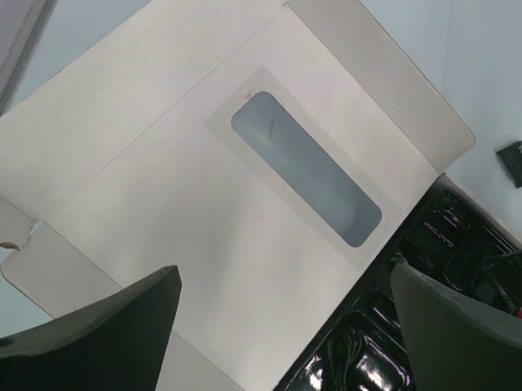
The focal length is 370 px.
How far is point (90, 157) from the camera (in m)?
0.26
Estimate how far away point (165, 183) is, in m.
0.28
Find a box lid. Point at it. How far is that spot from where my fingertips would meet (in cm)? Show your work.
Where the fingertips would meet: at (287, 266), depth ≈ 14.9 cm
Box lid: at (173, 148), depth ≈ 28.3 cm
Ahead = object depth - fingertip depth = 28.3 - 14.9 = 13.4 cm
Right of the fingertips ≈ -9.0 cm
Down from the fingertips ≈ -7.6 cm
Total distance = √(ahead² + right² + down²) = √(13.4² + (-9.0)² + (-7.6)²) = 17.8 cm
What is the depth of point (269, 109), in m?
0.30
